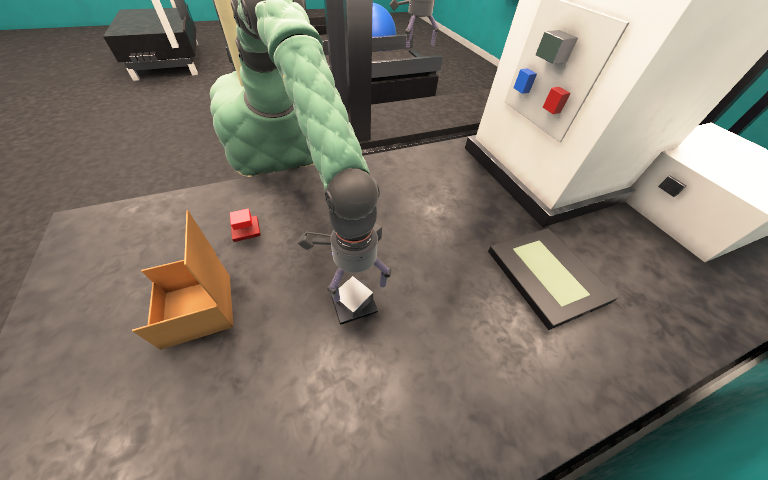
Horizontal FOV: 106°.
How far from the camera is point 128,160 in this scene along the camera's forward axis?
7.772ft

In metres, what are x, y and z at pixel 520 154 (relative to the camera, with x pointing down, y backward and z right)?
(-0.264, -0.901, 0.421)

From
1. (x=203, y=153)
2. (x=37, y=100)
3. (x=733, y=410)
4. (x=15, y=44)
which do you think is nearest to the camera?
(x=733, y=410)

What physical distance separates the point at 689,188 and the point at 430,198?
703mm

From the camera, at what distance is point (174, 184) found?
221.1 centimetres

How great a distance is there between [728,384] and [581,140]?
1.582 meters

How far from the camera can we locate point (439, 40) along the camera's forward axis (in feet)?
15.528

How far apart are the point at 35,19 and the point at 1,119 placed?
2.889m

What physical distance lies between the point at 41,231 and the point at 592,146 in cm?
293.3

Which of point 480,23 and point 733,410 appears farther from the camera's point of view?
point 480,23

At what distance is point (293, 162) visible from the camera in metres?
1.089

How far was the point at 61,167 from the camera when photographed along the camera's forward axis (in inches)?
89.50

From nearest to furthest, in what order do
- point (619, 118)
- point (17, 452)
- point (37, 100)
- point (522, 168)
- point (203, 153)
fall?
point (17, 452) < point (619, 118) < point (522, 168) < point (203, 153) < point (37, 100)

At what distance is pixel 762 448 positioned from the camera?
688 millimetres

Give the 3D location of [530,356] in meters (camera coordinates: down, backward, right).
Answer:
(0.248, -0.620, 0.311)

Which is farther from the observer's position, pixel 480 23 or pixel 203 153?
pixel 480 23

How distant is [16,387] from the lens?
1.763 ft

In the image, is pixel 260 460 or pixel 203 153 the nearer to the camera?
pixel 260 460

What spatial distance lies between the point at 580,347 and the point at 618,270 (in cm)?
28.7

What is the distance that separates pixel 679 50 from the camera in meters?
0.558

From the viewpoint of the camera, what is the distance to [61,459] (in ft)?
1.558

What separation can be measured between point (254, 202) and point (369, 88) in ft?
4.629

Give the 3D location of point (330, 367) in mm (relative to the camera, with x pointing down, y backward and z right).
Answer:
(256, -586, -107)
